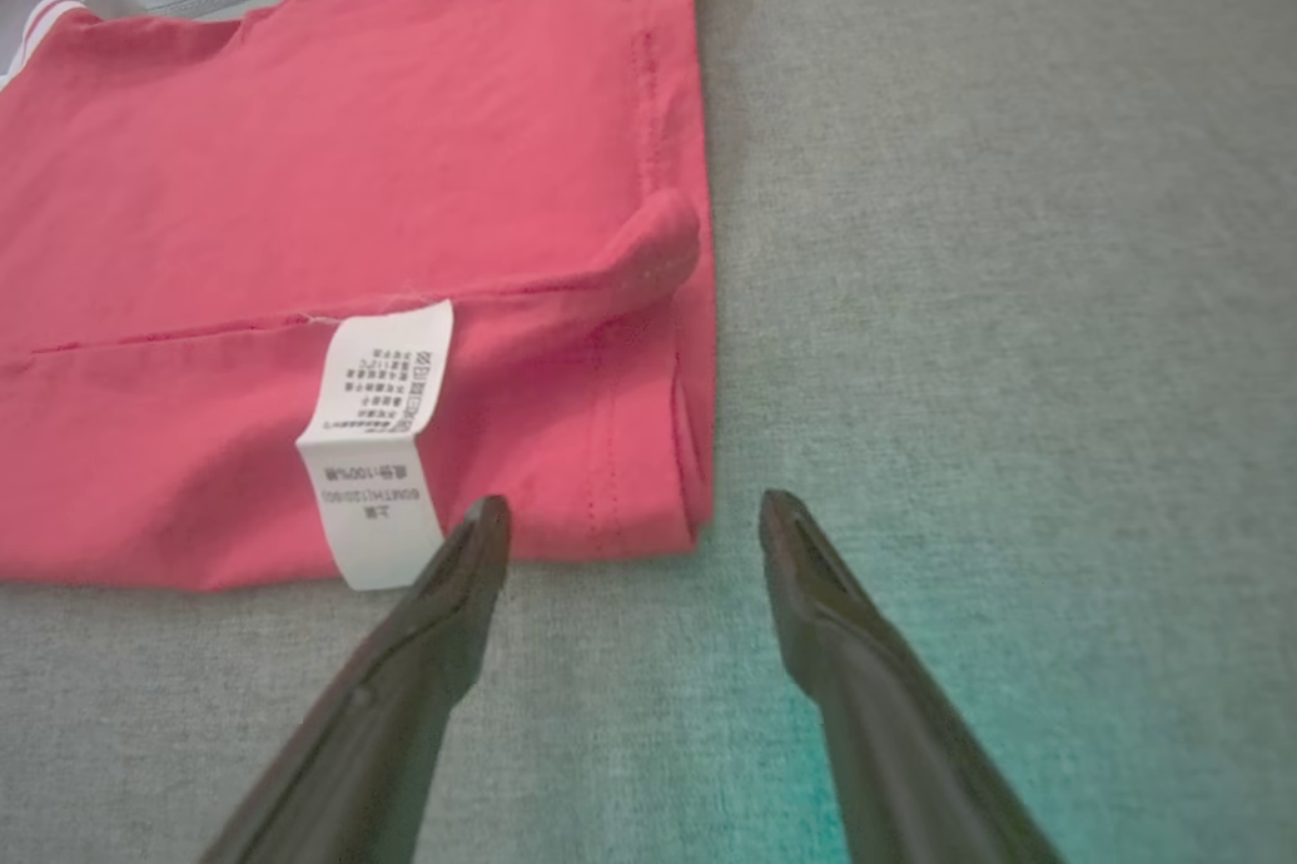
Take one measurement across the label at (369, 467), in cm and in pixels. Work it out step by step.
Actual size ≈ 5.7 cm
Edges: (364, 589), (377, 315)
Apparent size = √((377 - 364)² + (589 - 315)²) = 274 px
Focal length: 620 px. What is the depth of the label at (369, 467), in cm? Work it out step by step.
Distance = focal length × actual size / apparent size = 620 × 5.7 / 274 = 12.9 cm
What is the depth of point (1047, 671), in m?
0.104
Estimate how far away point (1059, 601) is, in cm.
10.8
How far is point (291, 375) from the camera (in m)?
0.145
